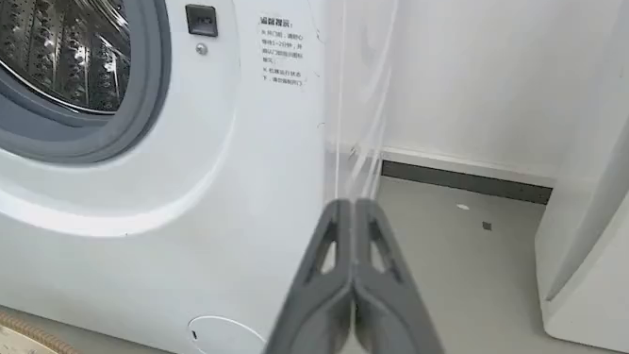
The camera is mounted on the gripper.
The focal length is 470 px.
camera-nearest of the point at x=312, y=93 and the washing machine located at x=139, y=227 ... the point at x=312, y=93
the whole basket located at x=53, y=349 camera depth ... 0.505 meters
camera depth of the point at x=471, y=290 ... 0.744 meters
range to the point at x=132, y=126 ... 0.429 meters
